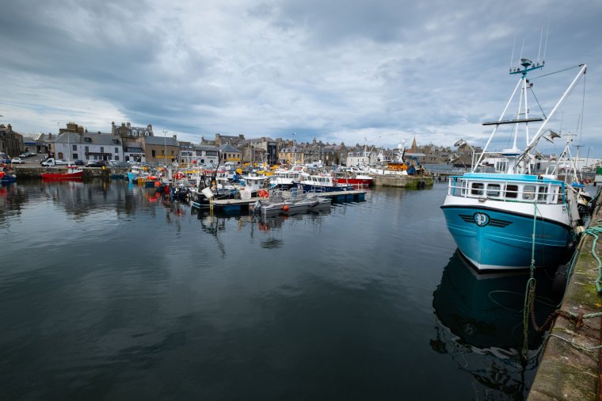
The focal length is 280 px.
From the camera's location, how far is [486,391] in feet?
26.9

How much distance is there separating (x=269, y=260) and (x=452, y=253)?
45.0 feet

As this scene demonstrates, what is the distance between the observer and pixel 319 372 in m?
8.76

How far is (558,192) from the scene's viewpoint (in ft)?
49.9

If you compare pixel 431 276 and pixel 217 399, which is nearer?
pixel 217 399

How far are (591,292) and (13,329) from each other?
1994 centimetres

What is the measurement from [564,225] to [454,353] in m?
10.9

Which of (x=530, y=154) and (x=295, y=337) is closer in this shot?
(x=295, y=337)

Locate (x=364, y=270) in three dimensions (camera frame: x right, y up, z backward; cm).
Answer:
(397, -436, -1736)

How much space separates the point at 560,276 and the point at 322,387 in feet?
42.6

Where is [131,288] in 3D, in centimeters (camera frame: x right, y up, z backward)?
(-856, -447, -1411)

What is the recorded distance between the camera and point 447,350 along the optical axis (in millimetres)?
10109

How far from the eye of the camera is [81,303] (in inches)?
494

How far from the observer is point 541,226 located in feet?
48.0

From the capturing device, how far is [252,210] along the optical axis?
35594 mm

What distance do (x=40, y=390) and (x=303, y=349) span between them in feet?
25.5

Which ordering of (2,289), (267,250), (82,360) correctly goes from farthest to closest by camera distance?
(267,250) → (2,289) → (82,360)

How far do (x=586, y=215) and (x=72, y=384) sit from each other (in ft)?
153

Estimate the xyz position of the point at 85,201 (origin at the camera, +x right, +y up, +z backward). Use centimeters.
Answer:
(-3058, -17, -3966)

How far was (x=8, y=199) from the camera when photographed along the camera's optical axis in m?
39.2

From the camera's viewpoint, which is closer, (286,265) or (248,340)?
(248,340)

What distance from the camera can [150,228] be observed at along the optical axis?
26422mm

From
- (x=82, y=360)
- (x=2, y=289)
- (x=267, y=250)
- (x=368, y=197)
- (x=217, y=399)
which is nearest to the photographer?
(x=217, y=399)
